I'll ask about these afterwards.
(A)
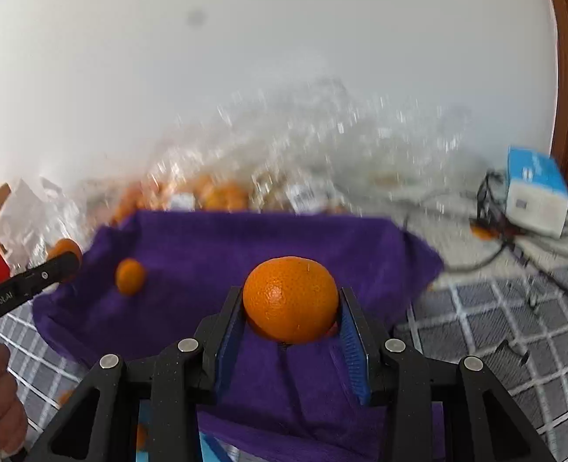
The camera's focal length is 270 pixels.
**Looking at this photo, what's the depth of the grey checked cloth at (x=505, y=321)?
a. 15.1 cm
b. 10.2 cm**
a. 15.1 cm

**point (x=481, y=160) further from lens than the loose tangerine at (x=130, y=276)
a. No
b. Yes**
b. Yes

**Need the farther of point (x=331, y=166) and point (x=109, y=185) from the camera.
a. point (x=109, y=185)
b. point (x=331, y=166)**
a. point (x=109, y=185)

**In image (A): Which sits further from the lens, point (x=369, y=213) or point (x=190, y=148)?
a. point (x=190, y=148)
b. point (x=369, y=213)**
a. point (x=190, y=148)

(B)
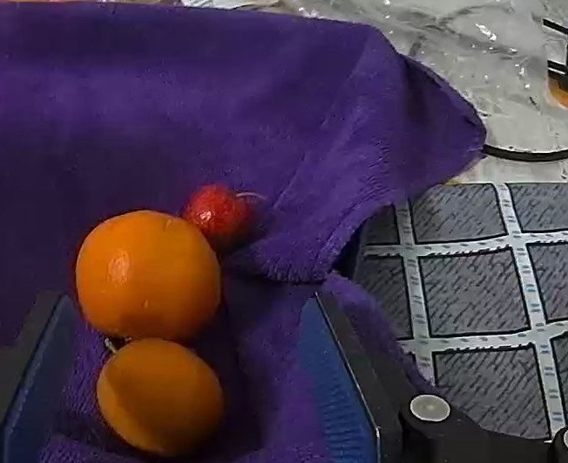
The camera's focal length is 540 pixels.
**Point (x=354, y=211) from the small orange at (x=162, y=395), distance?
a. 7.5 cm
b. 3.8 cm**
a. 7.5 cm

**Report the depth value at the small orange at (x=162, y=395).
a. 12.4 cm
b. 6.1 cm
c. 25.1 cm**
a. 12.4 cm

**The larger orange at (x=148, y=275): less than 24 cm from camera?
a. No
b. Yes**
b. Yes

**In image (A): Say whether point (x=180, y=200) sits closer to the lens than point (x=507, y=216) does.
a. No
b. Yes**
a. No

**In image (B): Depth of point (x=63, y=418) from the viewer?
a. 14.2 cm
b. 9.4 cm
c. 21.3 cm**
a. 14.2 cm

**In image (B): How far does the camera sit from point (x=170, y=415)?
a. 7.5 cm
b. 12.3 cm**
b. 12.3 cm

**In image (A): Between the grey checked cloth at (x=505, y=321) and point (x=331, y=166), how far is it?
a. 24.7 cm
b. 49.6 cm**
a. 24.7 cm

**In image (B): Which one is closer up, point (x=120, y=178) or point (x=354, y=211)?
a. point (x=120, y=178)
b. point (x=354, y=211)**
b. point (x=354, y=211)

